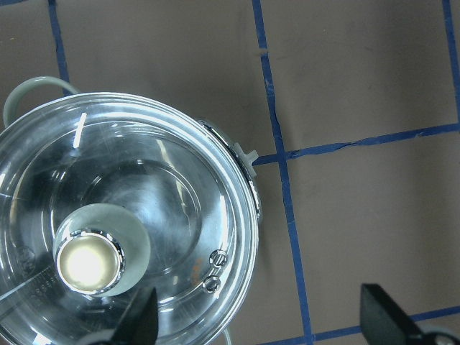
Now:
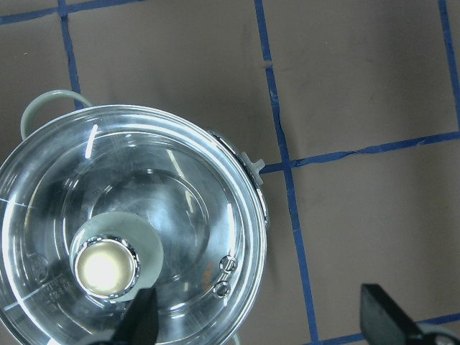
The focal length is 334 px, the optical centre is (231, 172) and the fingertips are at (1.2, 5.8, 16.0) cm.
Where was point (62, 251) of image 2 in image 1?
[50, 243]
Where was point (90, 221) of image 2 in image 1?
[75, 214]
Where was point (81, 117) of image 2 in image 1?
[65, 105]
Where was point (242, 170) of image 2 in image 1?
[234, 162]
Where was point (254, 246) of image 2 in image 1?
[245, 240]
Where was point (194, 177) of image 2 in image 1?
[185, 168]
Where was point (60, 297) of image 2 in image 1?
[47, 290]
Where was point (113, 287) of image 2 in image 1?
[97, 282]
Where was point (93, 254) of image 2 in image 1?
[76, 248]
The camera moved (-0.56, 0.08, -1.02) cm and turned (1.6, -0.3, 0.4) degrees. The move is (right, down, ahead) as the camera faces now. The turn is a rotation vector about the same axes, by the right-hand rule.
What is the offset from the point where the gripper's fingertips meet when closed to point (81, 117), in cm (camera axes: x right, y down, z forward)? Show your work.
Match in image 1: (65, 105)
Lens distortion: small
Without the rotation = (65, 105) rotated by (-1.6, 0.3, -0.4) degrees = (68, 116)
Disparity in x = 68 − 81 = -13 px
Pixels from centre = 68 − 231 = -163 px
Depth = (focal length × move right − pixels from centre × move ahead) / disparity = (334 × (-0.56) − (-163) × (-1.02)) / (-13) = (-187.04 − 166.26) / (-13) = -353.3 / (-13) = 27.2 cm
Right of the camera = (x − centre x) × depth / focal length = (81 − 231) × 27.2 / 334 = -12.2 cm
Down from the camera = (y − centre y) × depth / focal length = (117 − 172) × 27.2 / 334 = -4.5 cm
From the fingertips = (right, down, depth) − fingertips = (-12.2, -4.5, 27.2) − (1.2, 5.8, 16.0) = (-13.4, -10.3, 11.2) cm
If I closed now, would that point be between the fingertips? no
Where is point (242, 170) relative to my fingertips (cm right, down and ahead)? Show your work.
Match in image 1: (234, 162)
Lens distortion: small
Without the rotation = (234, 162) rotated by (-1.6, 0.3, -0.4) degrees = (236, 171)
Disparity in x = 236 − 242 = -6 px, too small to triangulate
Depth by eye ≈ 29.0 cm
Right of the camera = (x − centre x) × depth / focal length = (242 − 231) × 29.0 / 334 = 1.0 cm
Down from the camera = (y − centre y) × depth / focal length = (170 − 172) × 29.0 / 334 = -0.2 cm
From the fingertips = (right, down, depth) − fingertips = (1.0, -0.2, 29.0) − (1.2, 5.8, 16.0) = (-0.2, -6.0, 13.0) cm
If I closed now, would that point be between the fingertips? no
